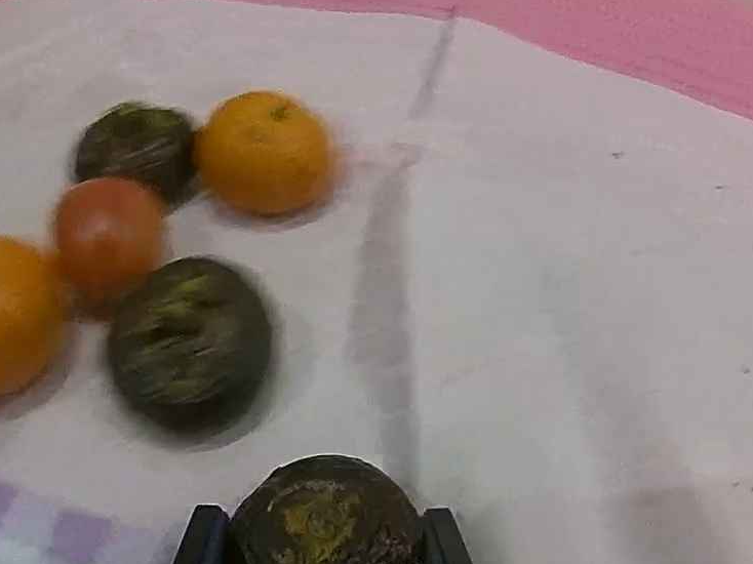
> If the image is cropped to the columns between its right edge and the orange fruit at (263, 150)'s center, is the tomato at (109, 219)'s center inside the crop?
no
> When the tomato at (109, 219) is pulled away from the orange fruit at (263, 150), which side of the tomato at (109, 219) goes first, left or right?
left
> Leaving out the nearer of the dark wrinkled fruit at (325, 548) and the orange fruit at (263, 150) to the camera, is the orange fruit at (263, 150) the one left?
yes
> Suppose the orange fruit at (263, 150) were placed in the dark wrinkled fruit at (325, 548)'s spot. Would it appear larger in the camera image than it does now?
yes
